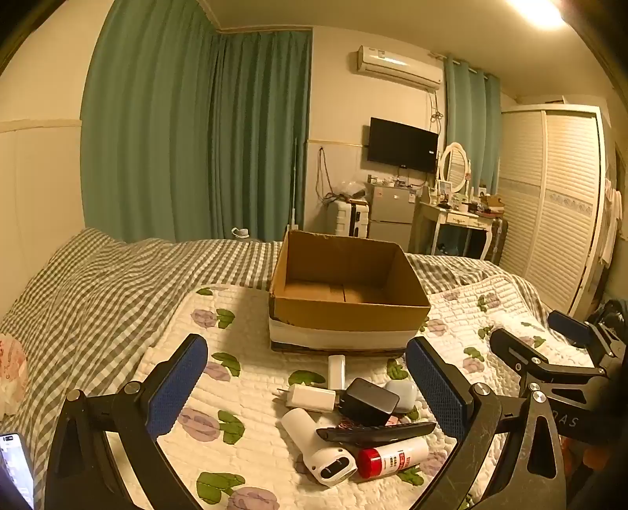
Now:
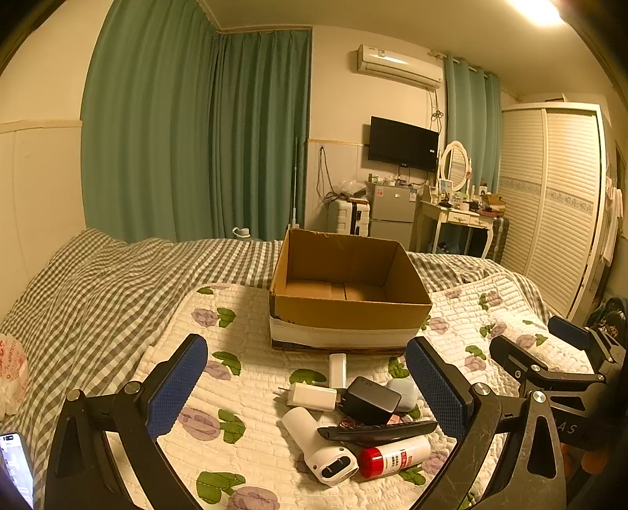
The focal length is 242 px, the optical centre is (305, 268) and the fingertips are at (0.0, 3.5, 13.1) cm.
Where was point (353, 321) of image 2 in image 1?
[351, 323]
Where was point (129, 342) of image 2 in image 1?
[129, 343]
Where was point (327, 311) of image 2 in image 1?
[326, 313]
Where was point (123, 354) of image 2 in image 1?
[122, 355]
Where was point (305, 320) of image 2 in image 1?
[304, 322]
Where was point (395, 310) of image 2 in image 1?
[394, 312]
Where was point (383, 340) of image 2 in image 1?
[381, 341]
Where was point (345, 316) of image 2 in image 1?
[344, 317]
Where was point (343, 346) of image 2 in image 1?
[342, 348]
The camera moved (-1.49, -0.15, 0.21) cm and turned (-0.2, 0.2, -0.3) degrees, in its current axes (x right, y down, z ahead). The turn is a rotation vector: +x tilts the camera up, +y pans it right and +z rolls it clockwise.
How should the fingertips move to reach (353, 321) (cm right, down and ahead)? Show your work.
Match in image 1: (351, 323)
Lens distortion: small
Without the rotation = (351, 323) rotated by (0.2, -0.2, 0.3) degrees = (350, 322)
Shift in x = 350 - 353 = -3 px, too small to triangulate
Estimated depth ≈ 30.3 cm
Right of the camera ≈ 6.1 cm
Down from the camera ≈ 6.9 cm
From the fingertips = (right, down, depth) - fingertips = (6.1, 6.9, 30.3) - (0.0, 3.5, 13.1) = (6.1, 3.4, 17.2) cm
Would closing now pinch that exact spot? no
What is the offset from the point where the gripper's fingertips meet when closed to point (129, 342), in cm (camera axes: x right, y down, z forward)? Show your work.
Match in image 1: (129, 343)
Lens distortion: too large to triangulate
Estimated depth ≈ 24.0 cm
Right of the camera ≈ -22.7 cm
Down from the camera ≈ 9.5 cm
From the fingertips = (right, down, depth) - fingertips = (-22.7, 9.5, 24.0) - (0.0, 3.5, 13.1) = (-22.7, 6.0, 10.9) cm
Would closing now pinch that exact spot? no
